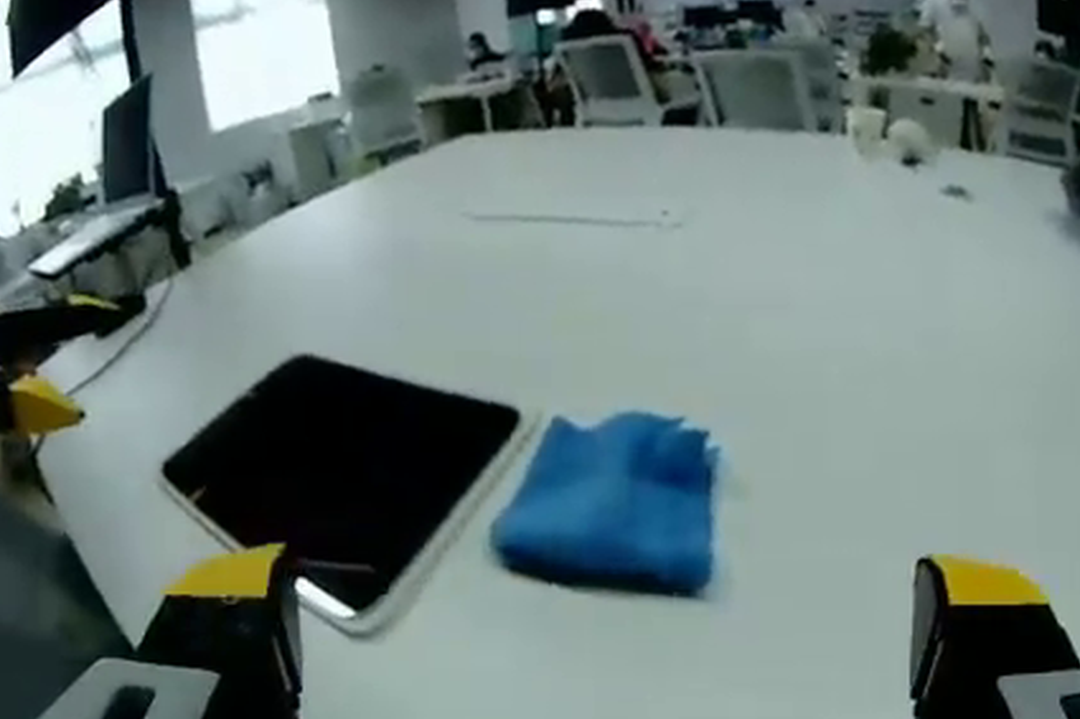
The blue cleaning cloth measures 3.5 inches across.
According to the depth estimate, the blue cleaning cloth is 8.7 inches from the camera.
